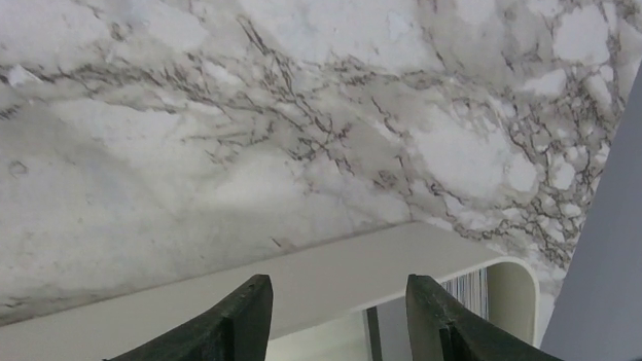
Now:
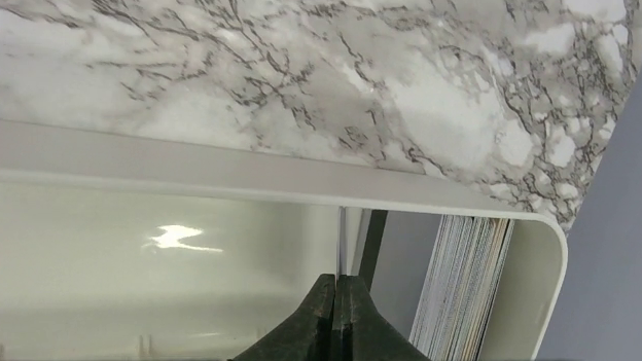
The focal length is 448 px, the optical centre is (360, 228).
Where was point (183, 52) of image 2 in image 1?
[251, 123]
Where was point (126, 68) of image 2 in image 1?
[209, 139]
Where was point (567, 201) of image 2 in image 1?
[571, 219]
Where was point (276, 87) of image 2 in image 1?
[322, 144]
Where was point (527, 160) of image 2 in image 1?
[533, 186]
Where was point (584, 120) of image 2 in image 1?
[581, 148]
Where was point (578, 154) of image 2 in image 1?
[578, 178]
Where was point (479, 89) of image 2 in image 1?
[488, 130]
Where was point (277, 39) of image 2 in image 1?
[322, 106]
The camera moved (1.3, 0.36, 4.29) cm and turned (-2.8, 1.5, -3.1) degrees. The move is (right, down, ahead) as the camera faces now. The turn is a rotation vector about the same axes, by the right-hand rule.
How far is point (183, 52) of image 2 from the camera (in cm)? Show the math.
In image 1: (251, 123)
Lens distortion: small
Corrected for the turn = (251, 123) rotated by (2.8, -1.5, 3.1) degrees = (244, 93)
Disparity in x = 244 - 183 = 61 px
Pixels from centre = 244 - 360 = -116 px
Depth = (focal length · move right - pixels from centre · move ahead) / disparity = (448 · 1.3 - (-116) · 4.29) / 61 = (582.4 - (-497.64)) / 61 = 1080.04 / 61 = 17.7 cm
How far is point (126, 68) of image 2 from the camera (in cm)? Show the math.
In image 1: (209, 139)
Lens distortion: small
Corrected for the turn = (209, 139) rotated by (2.8, -1.5, 3.1) degrees = (200, 107)
Disparity in x = 200 - 126 = 74 px
Pixels from centre = 200 - 360 = -160 px
Depth = (focal length · move right - pixels from centre · move ahead) / disparity = (448 · 1.3 - (-160) · 4.29) / 74 = (582.4 - (-686.4)) / 74 = 1268.8 / 74 = 17.1 cm
